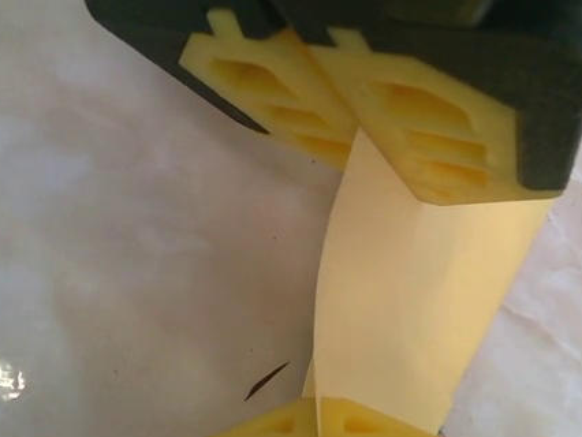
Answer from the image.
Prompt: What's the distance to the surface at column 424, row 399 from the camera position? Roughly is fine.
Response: 12 cm.

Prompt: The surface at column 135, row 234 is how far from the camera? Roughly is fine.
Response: 12 cm.

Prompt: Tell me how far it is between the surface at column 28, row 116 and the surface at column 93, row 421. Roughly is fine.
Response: 6 cm.

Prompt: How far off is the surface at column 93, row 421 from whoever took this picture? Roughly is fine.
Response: 10 cm.

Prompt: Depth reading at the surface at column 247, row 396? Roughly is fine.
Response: 12 cm.

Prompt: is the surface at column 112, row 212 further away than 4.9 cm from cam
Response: Yep.

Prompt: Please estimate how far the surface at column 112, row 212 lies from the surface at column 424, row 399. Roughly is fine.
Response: 8 cm.

